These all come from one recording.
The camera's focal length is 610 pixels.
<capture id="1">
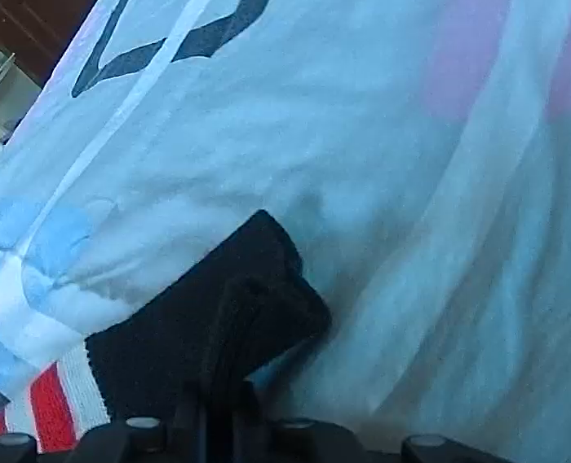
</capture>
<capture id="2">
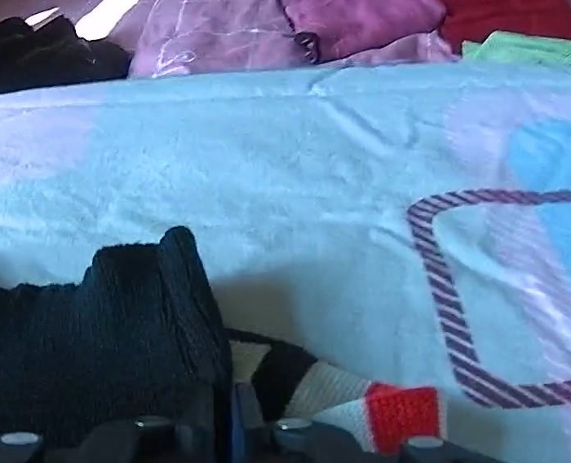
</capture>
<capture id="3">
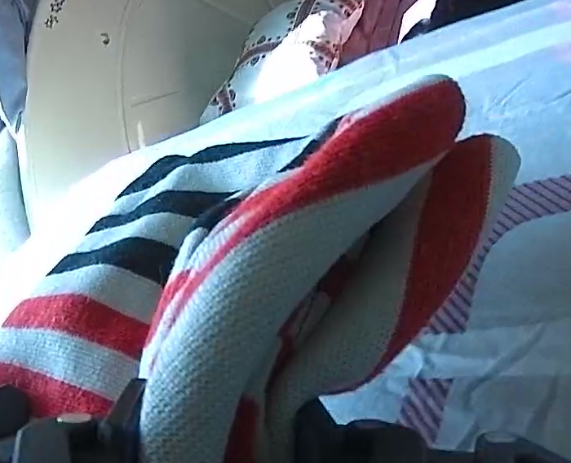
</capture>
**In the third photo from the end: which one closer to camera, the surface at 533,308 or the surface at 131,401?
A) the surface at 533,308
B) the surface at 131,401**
A

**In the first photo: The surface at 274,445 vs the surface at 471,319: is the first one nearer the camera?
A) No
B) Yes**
B

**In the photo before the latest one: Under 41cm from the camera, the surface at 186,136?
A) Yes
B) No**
A

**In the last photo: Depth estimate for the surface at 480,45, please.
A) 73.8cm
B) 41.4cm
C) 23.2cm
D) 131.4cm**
B

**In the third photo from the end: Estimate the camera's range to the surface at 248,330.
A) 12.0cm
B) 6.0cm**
A

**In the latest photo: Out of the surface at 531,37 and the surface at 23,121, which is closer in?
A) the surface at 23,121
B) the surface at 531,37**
B

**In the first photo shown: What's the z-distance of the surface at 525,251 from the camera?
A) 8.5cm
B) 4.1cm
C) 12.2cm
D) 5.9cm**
C

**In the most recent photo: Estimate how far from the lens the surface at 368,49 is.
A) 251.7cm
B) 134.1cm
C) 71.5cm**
B

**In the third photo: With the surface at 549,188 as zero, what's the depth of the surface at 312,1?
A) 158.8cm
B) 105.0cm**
B

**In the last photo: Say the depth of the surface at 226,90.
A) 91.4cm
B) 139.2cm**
B

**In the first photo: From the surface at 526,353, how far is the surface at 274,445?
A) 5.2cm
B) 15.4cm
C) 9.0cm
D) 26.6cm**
A

